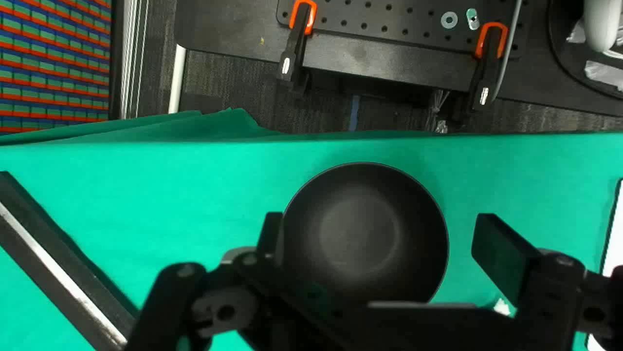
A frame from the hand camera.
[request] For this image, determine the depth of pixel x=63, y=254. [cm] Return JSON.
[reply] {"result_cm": 44.6}
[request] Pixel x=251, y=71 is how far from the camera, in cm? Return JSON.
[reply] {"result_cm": 131.7}
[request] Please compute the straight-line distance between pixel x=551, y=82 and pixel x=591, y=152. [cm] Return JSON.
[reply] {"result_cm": 10.9}
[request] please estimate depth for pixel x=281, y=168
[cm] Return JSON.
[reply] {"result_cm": 41.2}
